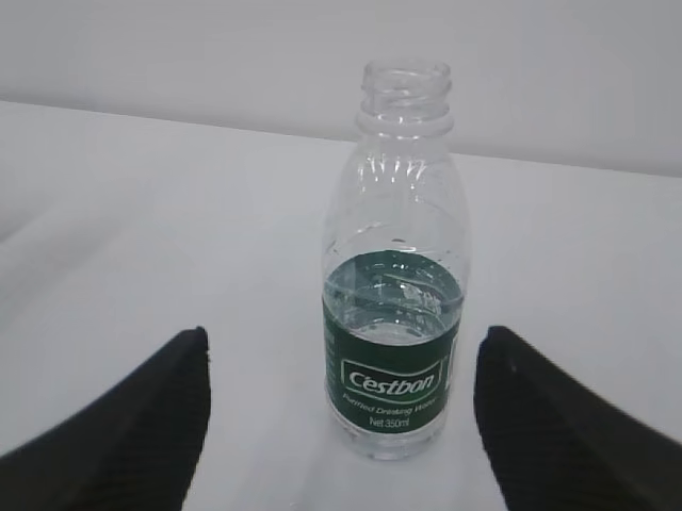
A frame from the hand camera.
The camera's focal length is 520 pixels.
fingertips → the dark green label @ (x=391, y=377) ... 4 inches.
